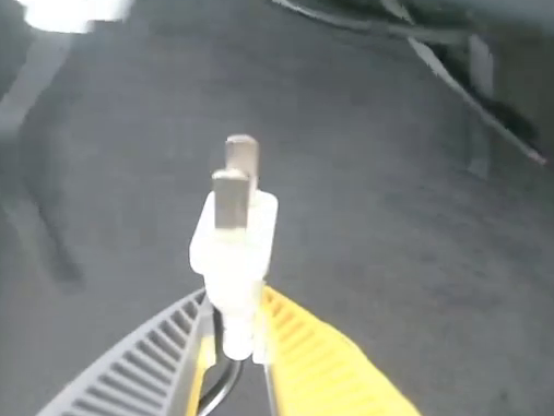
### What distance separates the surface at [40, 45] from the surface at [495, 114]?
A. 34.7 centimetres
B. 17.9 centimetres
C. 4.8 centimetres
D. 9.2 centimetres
B

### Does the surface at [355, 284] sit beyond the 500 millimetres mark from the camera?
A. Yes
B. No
B

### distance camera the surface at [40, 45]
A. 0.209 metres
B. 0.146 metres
A

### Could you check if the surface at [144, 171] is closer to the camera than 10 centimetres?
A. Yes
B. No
B

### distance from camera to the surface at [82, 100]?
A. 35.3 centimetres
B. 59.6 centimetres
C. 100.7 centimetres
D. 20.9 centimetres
D

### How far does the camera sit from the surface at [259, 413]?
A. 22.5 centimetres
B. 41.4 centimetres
A

